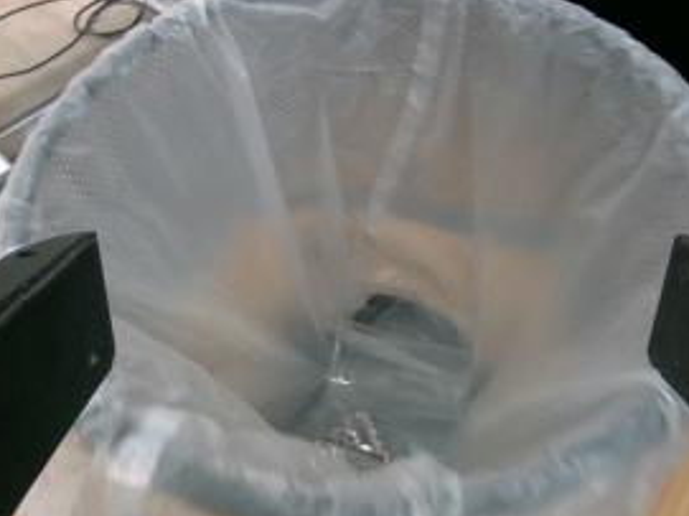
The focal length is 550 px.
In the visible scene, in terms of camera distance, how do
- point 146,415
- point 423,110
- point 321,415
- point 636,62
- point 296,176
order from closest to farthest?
1. point 146,415
2. point 636,62
3. point 423,110
4. point 296,176
5. point 321,415

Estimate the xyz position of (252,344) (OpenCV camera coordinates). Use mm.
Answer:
(-54, 51, 327)

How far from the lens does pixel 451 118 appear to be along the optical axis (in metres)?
0.29

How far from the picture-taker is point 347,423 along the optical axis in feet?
1.29

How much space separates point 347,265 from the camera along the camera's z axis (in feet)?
1.33

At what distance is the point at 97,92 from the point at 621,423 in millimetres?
206

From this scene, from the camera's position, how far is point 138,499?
4.77 inches

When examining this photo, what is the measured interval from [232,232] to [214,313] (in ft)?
0.15

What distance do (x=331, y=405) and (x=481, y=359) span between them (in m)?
0.11

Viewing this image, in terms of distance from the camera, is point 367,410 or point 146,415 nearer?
point 146,415

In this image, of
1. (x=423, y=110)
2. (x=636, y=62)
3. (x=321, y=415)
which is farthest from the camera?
(x=321, y=415)

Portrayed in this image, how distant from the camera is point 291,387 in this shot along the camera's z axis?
0.38 meters

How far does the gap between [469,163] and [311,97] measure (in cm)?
9.2

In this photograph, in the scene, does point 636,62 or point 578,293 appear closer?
point 636,62

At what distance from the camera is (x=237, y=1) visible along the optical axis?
239 millimetres

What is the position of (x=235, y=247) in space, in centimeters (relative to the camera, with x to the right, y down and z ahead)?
(-6.0, -0.6, 30.4)

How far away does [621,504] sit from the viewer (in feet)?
0.41

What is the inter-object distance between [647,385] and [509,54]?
0.16 meters

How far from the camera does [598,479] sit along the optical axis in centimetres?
12.2

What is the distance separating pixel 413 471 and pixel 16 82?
6.512 ft

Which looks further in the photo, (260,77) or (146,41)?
(260,77)

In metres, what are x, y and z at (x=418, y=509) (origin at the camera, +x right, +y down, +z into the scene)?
(0.016, 0.054, 0.117)

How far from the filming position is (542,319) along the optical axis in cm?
29.5
